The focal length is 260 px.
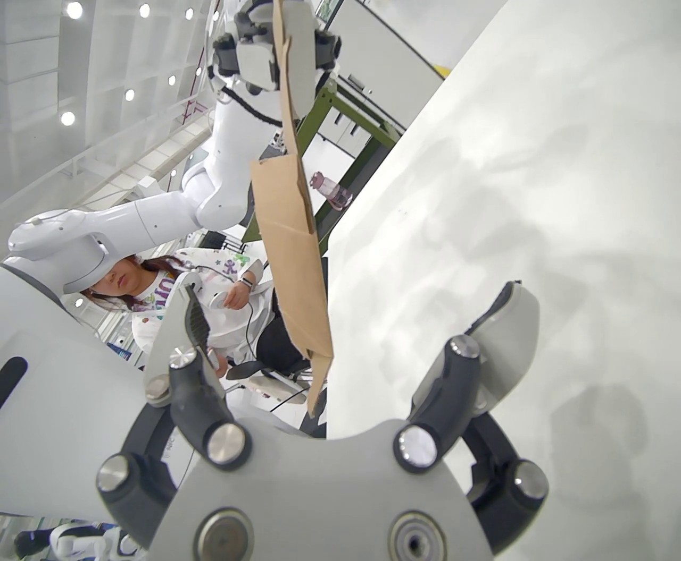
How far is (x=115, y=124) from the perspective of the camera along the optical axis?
4.629 m

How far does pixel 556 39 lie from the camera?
0.877 feet

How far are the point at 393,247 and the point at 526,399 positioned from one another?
0.272 metres

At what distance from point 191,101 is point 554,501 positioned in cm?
824.9

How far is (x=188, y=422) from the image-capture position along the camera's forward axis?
2.47 inches

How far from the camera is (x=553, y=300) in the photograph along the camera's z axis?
0.622ft

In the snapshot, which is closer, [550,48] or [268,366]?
[550,48]

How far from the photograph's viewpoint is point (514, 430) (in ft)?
0.585

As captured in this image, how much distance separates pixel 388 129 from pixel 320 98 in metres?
0.285

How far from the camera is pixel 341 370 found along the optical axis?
1.366 ft

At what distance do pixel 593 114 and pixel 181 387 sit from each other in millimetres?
356

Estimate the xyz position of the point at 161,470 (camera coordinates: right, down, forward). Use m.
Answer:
(-0.049, 0.058, 0.066)

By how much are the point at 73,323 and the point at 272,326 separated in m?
0.601

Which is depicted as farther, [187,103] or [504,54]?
[187,103]

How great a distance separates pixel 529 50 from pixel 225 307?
0.962 m

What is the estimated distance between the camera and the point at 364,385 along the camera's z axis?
353 millimetres

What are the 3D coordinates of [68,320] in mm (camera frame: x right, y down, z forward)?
(-376, 78, 330)

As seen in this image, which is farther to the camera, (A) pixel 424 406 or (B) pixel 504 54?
(B) pixel 504 54

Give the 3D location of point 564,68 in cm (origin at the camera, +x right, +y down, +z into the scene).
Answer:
(25.1, -21.6, 24.8)

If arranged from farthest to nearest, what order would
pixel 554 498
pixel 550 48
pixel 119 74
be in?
1. pixel 119 74
2. pixel 550 48
3. pixel 554 498

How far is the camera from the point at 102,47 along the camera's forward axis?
11.637 ft

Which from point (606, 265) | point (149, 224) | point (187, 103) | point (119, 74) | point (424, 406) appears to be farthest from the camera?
point (187, 103)

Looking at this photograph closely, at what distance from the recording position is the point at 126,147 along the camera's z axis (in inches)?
197.68
